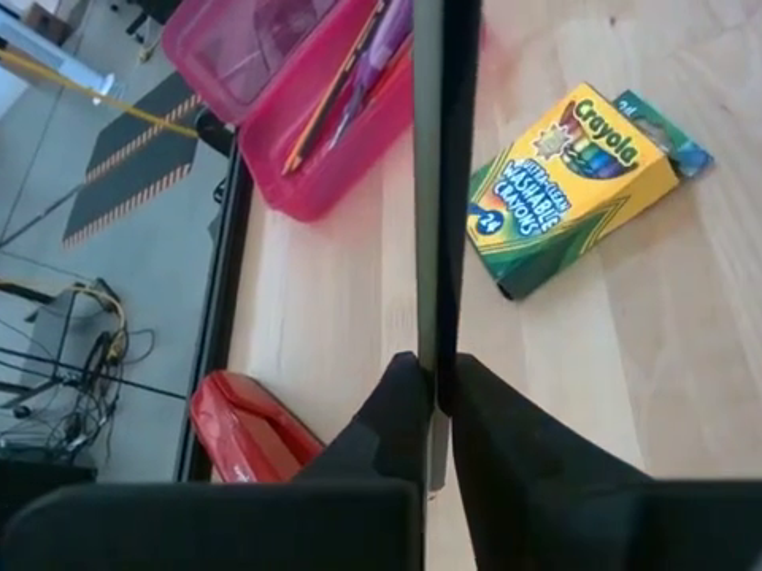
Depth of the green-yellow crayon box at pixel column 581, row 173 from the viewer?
about 24.8 centimetres

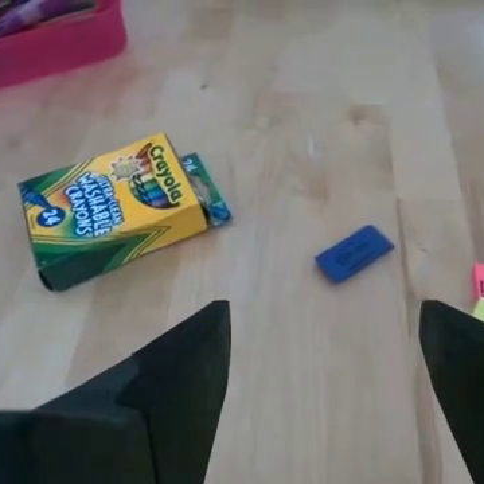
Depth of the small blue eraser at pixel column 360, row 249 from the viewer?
about 27.2 centimetres

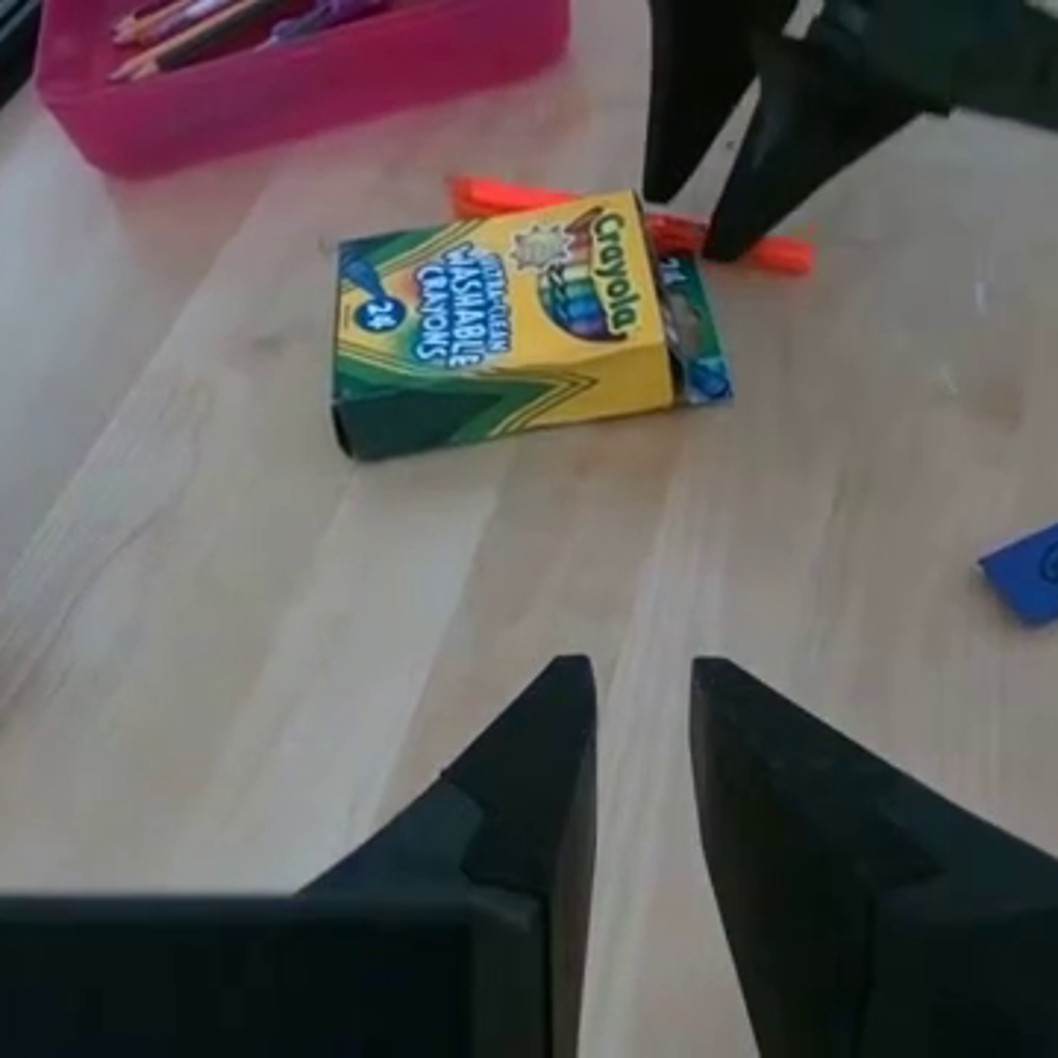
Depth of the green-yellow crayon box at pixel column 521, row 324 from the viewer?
about 27.7 centimetres

